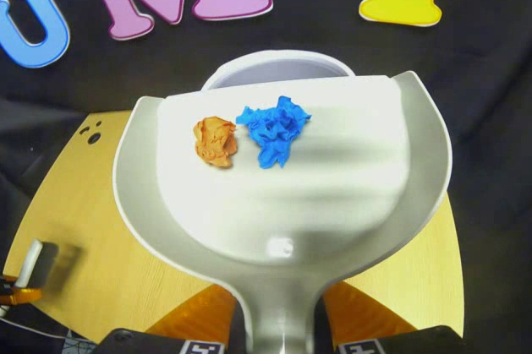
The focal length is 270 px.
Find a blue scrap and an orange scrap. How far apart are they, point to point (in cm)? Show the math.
Blue scrap: pixel (272, 130), depth ≈ 16.8 cm
Orange scrap: pixel (215, 140), depth ≈ 16.5 cm
Gap across the image ≈ 3.7 cm
Depth gap = 16.8 - 16.5 = 0.3 cm
Straight-line distance = √(gap across the image² + depth gap²) = √(3.7² + 0.3²) = 3.7 cm
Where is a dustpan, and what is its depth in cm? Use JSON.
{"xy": [327, 199], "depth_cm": 15.4}
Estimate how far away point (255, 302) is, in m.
0.10
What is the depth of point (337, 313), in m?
0.09
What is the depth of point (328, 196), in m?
0.15
